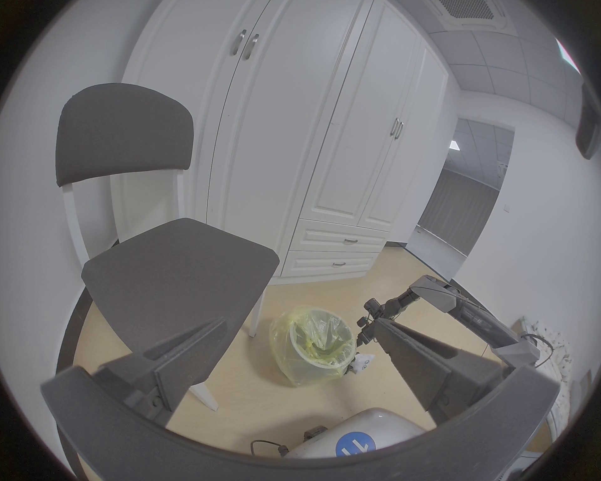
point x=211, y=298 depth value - 25.9cm
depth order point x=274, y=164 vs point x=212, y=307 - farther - point x=274, y=164
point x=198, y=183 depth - 51.2cm
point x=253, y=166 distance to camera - 56.4cm
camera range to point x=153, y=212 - 47.7cm
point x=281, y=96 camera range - 46.0cm
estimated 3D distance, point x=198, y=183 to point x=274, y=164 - 29.2cm
